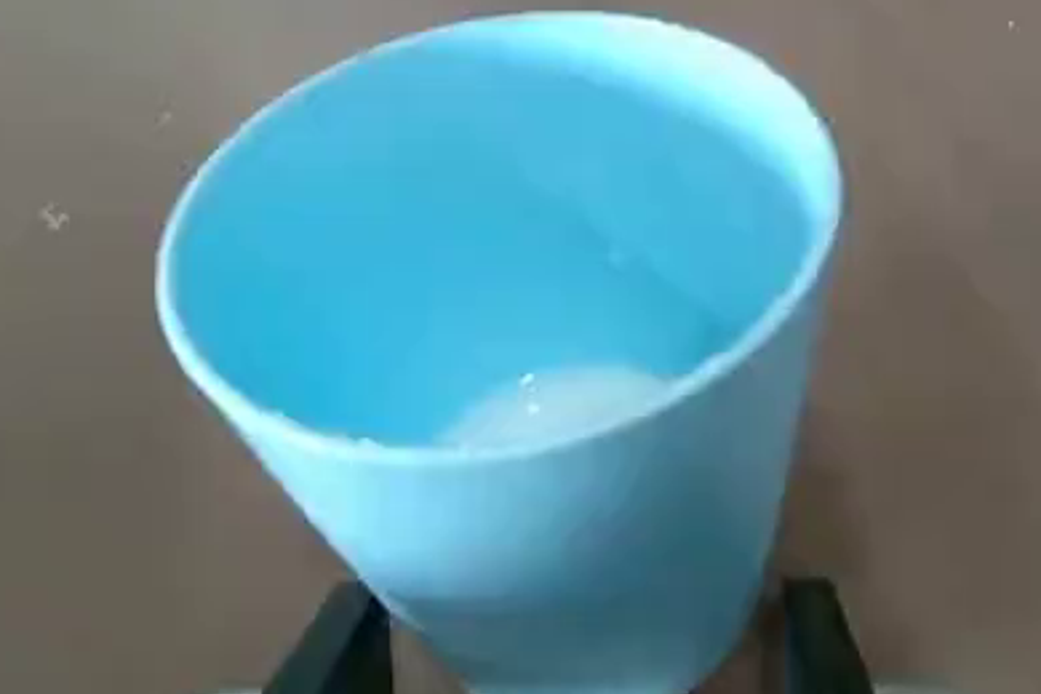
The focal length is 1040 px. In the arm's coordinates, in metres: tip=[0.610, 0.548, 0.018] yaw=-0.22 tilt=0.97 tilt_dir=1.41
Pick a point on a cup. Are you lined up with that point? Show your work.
Cup: at (567, 326)
Where the gripper would land if lowered straight down: (602, 652)
Gap right in the image ≈ -0.002 m
Gap up in the image ≈ 0.036 m
Image right, in the arm's axes = (cos(yaw), sin(yaw)) = (cos(-0.22), sin(-0.22)) = (0.976, -0.218)
Image up, in the arm's axes = (-sin(yaw), cos(yaw)) = (0.218, 0.976)
Move = gap right * image right + gap up * image up = -0.002 * (0.976, -0.218) + 0.036 * (0.218, 0.976) = (0.006, 0.036) m
New position = tip + move = (0.610, 0.548) + (0.006, 0.036) = (0.616, 0.584) m
Length of the move = sqrt(0.006^2 + 0.036^2) = 0.036 m
Lined up (within 0.02 m)? 0.036 >= 0.02, so no
